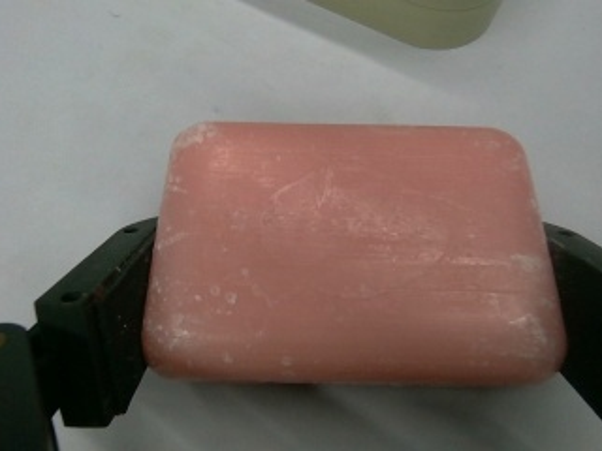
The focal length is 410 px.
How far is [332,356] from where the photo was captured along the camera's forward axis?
0.215ft

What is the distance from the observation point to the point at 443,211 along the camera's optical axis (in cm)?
7.4

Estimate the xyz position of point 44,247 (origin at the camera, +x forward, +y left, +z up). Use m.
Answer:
(0.106, 0.067, -0.006)

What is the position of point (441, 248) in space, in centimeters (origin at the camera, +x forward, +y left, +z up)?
(7.1, -2.5, -0.4)

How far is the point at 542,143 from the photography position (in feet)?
0.380

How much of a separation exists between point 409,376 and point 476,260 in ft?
0.076

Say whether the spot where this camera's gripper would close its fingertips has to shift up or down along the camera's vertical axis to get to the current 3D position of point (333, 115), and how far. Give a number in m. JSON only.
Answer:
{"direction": "up", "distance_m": 0.039}

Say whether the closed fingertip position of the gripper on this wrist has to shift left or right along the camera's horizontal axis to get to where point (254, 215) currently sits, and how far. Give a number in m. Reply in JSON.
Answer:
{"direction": "left", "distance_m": 0.019}

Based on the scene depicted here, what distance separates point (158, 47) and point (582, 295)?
0.132m

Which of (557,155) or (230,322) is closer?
(230,322)

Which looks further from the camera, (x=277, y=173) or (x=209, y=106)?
(x=209, y=106)

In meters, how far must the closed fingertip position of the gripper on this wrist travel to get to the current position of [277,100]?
0.048

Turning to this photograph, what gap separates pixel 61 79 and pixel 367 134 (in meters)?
0.102

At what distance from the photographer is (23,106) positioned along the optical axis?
0.123m

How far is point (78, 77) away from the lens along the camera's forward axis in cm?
12.7

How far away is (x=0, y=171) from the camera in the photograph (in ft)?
0.377

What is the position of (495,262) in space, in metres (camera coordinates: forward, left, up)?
(0.071, -0.034, -0.006)

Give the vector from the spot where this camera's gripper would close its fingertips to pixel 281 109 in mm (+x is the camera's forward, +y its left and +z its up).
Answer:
(9, 16, 41)

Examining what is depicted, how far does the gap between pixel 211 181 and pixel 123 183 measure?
48 mm

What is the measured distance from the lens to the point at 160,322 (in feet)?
0.224

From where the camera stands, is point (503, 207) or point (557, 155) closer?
point (503, 207)

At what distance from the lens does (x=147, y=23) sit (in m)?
0.135

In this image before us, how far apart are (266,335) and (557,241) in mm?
59

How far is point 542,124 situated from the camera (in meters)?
0.118
